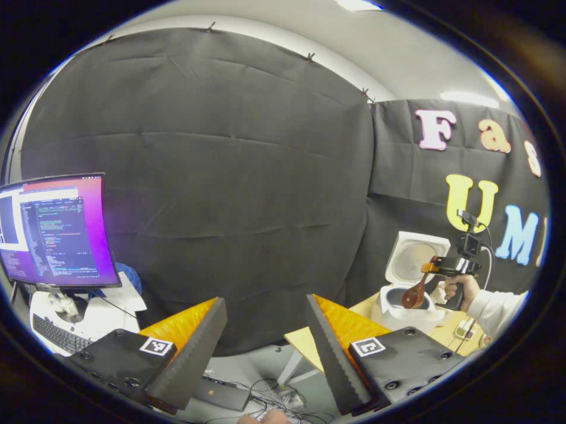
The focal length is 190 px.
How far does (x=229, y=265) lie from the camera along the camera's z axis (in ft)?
2.501

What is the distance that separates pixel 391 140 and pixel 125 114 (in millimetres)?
1525

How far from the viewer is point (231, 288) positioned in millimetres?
784

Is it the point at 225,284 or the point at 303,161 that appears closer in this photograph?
the point at 225,284

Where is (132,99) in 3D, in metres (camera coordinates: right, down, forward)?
(-0.552, -0.497, 0.403)

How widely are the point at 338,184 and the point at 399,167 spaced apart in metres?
0.493

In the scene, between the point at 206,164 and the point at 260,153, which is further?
the point at 260,153

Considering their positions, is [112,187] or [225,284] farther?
[225,284]

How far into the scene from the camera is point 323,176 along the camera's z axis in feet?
3.160

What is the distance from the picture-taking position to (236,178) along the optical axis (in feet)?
2.345

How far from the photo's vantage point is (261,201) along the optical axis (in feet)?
2.597

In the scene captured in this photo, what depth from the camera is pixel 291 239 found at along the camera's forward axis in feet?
3.010

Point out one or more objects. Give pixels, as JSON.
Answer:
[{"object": "spoon", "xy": [414, 294]}]

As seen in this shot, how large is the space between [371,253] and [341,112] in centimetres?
105.8

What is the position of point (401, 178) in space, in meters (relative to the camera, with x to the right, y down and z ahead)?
(0.779, -0.251, 1.033)

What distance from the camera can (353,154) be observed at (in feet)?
3.526

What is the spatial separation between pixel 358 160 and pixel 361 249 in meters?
0.684

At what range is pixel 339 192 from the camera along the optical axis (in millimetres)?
1044
